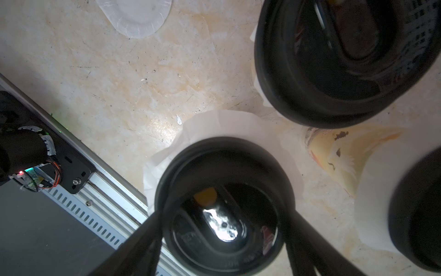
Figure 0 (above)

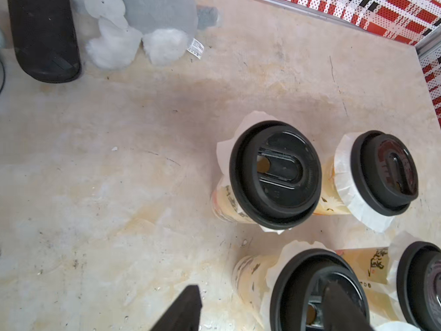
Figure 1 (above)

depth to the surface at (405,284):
0.187 m
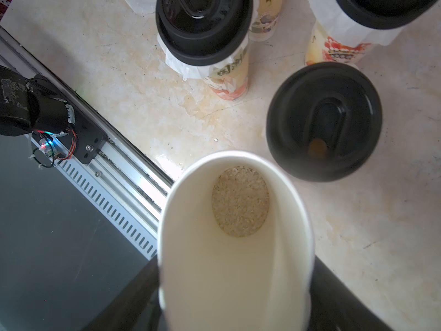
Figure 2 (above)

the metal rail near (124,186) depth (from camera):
0.378 m
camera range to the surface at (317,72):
0.136 m
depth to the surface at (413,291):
0.283 m
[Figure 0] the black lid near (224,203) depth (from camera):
0.086 m
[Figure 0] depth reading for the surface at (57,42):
0.251 m
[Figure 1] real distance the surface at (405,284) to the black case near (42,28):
0.495 m
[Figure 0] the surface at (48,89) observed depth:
0.268 m
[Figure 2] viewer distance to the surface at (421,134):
0.276 m
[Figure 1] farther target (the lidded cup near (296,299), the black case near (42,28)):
The black case
